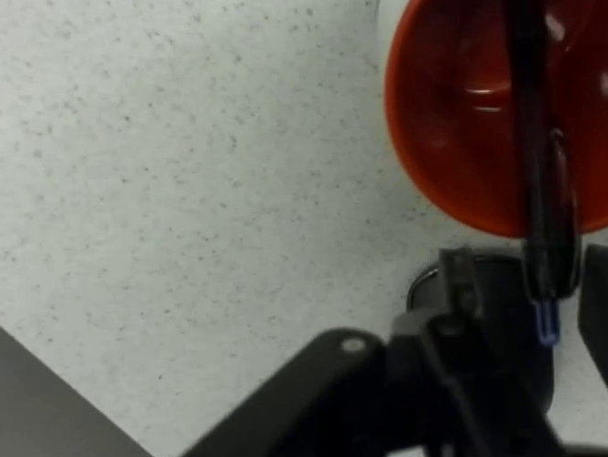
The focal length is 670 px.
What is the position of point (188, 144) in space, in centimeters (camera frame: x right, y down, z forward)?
(-4.3, -3.2, 26.5)

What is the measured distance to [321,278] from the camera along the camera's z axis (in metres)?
0.295

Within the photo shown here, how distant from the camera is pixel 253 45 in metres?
0.242

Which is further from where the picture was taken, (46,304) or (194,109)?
(46,304)

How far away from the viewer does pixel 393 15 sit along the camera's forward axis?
0.478 feet

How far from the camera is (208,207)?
10.99 inches

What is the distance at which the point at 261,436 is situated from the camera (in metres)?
0.099

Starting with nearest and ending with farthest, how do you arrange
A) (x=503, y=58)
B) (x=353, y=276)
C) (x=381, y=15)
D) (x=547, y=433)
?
(x=547, y=433)
(x=381, y=15)
(x=503, y=58)
(x=353, y=276)

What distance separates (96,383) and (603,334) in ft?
0.833

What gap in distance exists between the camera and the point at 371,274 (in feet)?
0.964

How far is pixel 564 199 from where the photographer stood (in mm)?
158

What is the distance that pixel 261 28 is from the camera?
0.239 metres

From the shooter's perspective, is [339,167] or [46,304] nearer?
[339,167]

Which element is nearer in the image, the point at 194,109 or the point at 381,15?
the point at 381,15

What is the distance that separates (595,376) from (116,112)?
254 millimetres

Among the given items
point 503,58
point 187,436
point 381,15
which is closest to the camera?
point 381,15

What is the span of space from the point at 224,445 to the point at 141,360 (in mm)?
237

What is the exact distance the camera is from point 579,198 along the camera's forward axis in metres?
0.171

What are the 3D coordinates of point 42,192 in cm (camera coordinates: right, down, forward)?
(-10.1, -1.4, 28.0)

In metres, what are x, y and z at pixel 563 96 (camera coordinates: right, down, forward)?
(0.085, -0.043, 0.208)

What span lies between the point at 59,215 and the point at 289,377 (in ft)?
0.650

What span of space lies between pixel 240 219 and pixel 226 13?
0.084m

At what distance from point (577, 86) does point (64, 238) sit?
209 millimetres
